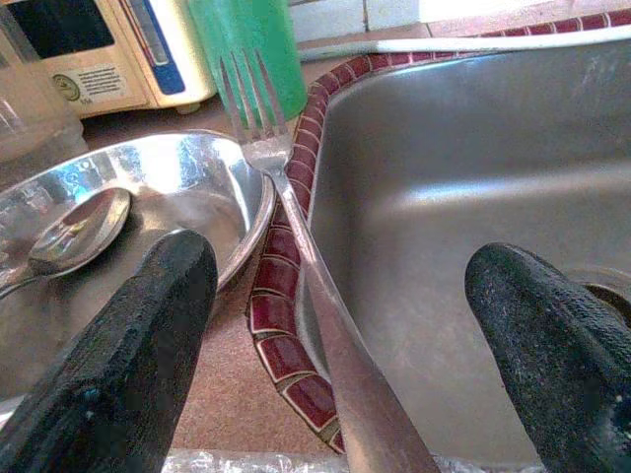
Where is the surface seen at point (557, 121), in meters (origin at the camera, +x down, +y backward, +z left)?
(-0.101, -0.348, -0.210)

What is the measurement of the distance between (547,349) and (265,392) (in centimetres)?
8.3

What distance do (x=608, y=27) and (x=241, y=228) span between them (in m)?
0.33

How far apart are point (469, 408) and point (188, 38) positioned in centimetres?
30.2

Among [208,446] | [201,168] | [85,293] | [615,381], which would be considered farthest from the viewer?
[201,168]

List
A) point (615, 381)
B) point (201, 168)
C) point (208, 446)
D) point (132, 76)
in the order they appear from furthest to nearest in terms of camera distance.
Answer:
1. point (132, 76)
2. point (201, 168)
3. point (208, 446)
4. point (615, 381)

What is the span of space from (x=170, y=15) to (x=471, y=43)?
0.23 m

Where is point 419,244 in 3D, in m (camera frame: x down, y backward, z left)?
(0.008, -0.369, -0.093)

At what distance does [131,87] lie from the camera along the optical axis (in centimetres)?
27.2

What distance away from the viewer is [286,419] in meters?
0.12

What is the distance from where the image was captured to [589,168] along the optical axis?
1.206 feet

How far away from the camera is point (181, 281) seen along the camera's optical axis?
79mm

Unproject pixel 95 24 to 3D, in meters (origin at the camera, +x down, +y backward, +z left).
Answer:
(-0.133, -0.246, 0.140)

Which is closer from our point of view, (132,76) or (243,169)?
(243,169)

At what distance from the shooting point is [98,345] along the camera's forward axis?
6.0 centimetres

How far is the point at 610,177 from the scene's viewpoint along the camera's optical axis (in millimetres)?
364

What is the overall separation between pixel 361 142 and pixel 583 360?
11.73 inches

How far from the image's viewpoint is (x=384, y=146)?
0.36 metres

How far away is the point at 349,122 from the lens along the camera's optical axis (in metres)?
0.33

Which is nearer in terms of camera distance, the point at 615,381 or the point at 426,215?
the point at 615,381

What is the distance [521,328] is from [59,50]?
1.019 ft

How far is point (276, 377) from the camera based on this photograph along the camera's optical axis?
0.417 ft

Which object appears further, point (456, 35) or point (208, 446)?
point (456, 35)
